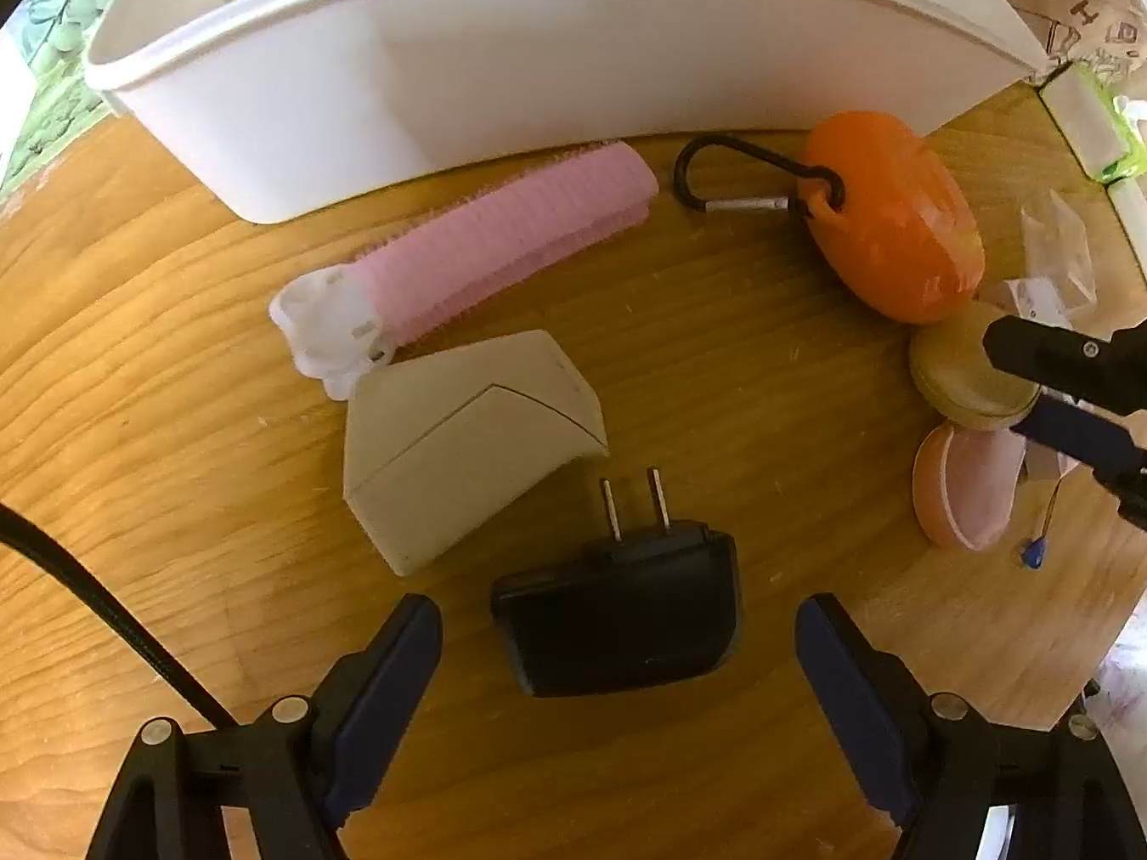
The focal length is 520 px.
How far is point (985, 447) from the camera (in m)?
0.15
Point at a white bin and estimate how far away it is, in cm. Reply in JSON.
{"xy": [476, 54], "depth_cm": 8.5}
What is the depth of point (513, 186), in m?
0.12
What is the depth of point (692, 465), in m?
0.14
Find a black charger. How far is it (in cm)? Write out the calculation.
Location: (616, 619)
Endpoints: (491, 611), (737, 560)
Apparent size = sqrt((737 - 491)^2 + (611 - 560)^2) = 251 px
Actual size ≈ 5.7 cm
Distance = focal length * actual size / apparent size = 520 * 5.7 / 251 = 11.8 cm
